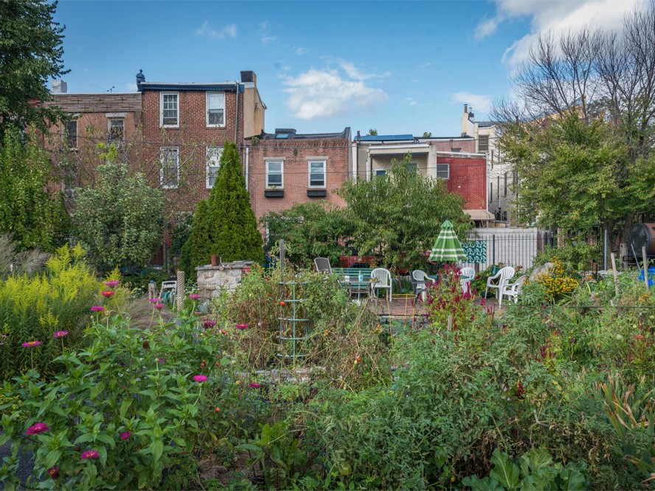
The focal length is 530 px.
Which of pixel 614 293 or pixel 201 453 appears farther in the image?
pixel 614 293

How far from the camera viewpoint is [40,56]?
15156 millimetres

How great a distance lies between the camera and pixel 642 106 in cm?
1556

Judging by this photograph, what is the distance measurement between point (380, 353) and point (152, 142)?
70.0 feet

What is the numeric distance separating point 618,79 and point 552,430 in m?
16.8

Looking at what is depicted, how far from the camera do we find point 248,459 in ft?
10.6

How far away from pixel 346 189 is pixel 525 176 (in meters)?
5.62

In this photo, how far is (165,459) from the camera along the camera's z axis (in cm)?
273

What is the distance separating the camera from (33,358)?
5.00m

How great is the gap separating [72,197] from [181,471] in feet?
47.9

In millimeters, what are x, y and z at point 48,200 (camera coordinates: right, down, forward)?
(-5786, -939, 11076)

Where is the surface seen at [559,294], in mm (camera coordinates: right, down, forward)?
(5355, 1127, 12172)

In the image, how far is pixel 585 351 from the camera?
15.9 ft

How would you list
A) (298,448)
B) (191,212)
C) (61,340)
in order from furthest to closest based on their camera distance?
(191,212), (61,340), (298,448)

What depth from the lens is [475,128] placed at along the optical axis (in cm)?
3624

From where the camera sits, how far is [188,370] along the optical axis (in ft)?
10.4

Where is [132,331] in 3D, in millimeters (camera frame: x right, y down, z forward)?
(-1194, 525, 3263)

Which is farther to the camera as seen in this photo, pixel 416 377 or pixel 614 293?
pixel 614 293

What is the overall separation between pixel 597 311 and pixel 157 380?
171 inches

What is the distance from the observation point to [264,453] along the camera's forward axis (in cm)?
310

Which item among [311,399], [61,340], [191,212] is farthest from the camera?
[191,212]

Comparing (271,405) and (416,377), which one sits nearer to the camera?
(416,377)

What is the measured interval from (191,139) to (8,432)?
19.7 meters
